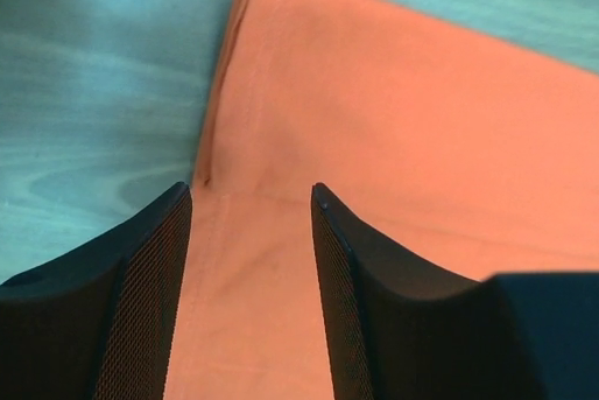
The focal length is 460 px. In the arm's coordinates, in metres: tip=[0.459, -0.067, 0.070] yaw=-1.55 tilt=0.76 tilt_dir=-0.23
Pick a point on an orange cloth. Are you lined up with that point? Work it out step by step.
Orange cloth: at (486, 153)
Going straight down, the gripper lands at: (225, 154)
Offset right in the image ≈ 0.135 m
Offset up in the image ≈ -0.006 m
Image right, in the arm's axes = (cos(yaw), sin(yaw)) = (cos(-1.55), sin(-1.55)) = (0.021, -1.000)
Image up, in the arm's axes = (-sin(yaw), cos(yaw)) = (1.000, 0.021)
Move = offset right × image right + offset up × image up = 0.135 × (0.021, -1.000) + (-0.006) × (1.000, 0.021) = (-0.003, -0.135) m
New position = tip + move = (0.459, -0.067) + (-0.003, -0.135) = (0.456, -0.202) m
Length of the move = √((-0.003)² + (-0.135)²) = 0.135 m
Lined up (within 0.02 m)? 0.135 ≥ 0.02, so no
